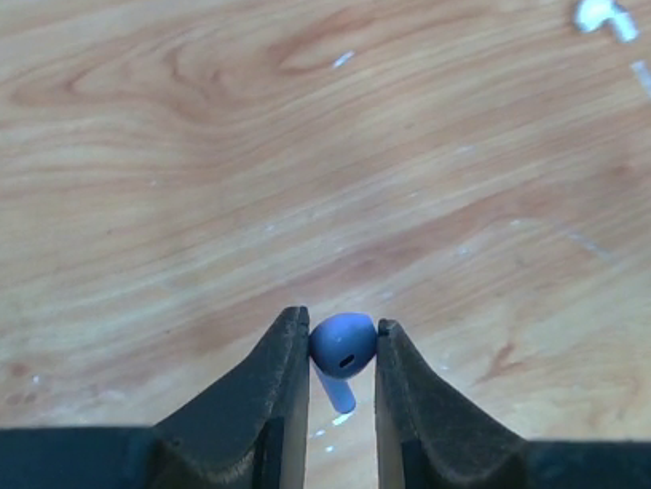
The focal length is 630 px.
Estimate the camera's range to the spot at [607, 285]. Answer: Roughly 286 mm
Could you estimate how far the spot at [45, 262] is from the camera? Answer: Roughly 238 mm
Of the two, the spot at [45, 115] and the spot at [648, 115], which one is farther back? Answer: The spot at [648, 115]
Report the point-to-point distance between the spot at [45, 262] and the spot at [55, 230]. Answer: Roughly 13 mm
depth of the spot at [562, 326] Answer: Roughly 279 mm
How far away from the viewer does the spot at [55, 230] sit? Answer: Roughly 240 mm
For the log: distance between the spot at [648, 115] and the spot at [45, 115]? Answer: Roughly 274 mm
